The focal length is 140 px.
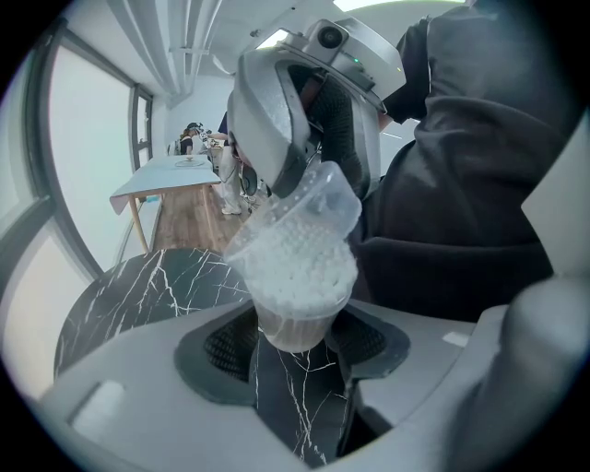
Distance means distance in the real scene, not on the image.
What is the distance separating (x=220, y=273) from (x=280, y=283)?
419 mm

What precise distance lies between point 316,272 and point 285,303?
0.018 metres

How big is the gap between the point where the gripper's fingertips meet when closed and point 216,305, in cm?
32.5

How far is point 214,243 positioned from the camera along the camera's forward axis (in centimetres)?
135.0

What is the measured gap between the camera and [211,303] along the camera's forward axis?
312mm

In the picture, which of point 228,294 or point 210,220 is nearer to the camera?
point 228,294

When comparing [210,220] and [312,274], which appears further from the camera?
[210,220]

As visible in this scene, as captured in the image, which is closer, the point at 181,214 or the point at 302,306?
the point at 302,306

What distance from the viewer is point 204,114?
2.333m

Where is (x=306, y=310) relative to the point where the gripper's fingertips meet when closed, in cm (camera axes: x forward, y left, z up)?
(-5.9, 0.3, 2.2)

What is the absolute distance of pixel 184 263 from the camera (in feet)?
1.248

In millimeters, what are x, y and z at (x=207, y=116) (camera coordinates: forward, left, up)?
(2397, 2026, 2744)

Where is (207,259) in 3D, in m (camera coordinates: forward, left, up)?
(0.420, 0.288, -0.093)

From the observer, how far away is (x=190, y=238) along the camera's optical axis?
1.361 m

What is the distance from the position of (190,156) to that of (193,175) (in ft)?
3.147

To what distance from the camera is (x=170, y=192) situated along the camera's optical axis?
72.4cm

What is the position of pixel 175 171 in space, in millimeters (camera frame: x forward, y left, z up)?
(921, 1009, 517)

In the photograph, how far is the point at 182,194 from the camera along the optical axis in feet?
6.807

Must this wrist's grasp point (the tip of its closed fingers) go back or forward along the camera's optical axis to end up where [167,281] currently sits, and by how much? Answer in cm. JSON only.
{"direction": "forward", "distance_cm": 20.1}

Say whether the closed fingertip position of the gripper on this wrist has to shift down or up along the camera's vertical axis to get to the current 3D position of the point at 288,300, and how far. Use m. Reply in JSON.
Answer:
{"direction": "up", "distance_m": 0.026}

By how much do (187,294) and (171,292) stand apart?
4.9cm

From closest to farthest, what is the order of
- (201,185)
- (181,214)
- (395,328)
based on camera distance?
(395,328), (201,185), (181,214)

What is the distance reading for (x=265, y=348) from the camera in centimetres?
26.4

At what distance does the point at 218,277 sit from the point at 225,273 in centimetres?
2.7

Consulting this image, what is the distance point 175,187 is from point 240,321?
1.062 m

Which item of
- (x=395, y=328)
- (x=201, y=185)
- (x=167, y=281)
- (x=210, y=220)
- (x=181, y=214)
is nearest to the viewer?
(x=395, y=328)

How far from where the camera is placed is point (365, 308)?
0.211 feet
